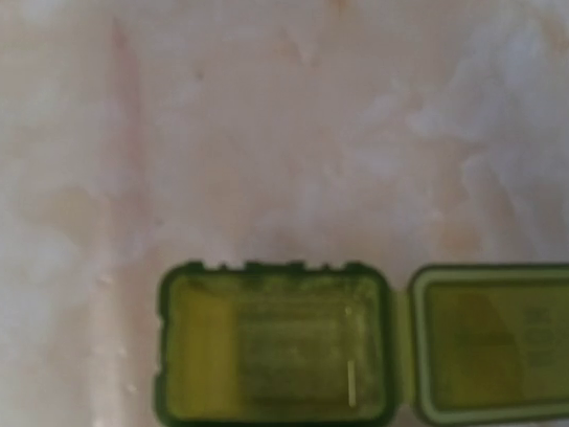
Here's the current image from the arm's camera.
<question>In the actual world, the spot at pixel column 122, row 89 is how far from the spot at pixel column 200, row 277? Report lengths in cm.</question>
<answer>6.8 cm</answer>
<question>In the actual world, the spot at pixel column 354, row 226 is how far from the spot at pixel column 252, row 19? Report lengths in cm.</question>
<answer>6.5 cm</answer>
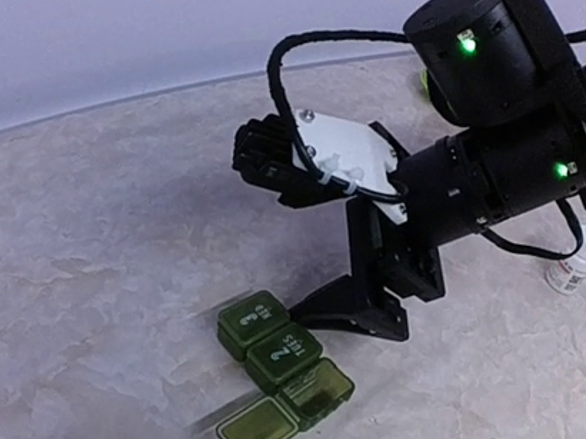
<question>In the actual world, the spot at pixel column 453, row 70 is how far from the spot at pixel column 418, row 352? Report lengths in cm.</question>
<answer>19.3 cm</answer>
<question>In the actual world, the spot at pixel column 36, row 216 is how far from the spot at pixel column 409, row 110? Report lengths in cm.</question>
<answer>44.3 cm</answer>
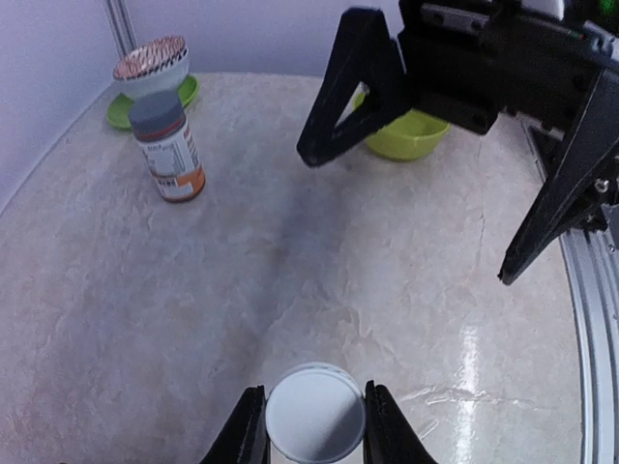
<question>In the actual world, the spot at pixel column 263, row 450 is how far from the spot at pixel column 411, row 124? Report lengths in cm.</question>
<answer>39.1 cm</answer>
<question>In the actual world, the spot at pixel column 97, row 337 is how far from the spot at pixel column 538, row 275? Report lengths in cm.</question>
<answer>41.5 cm</answer>
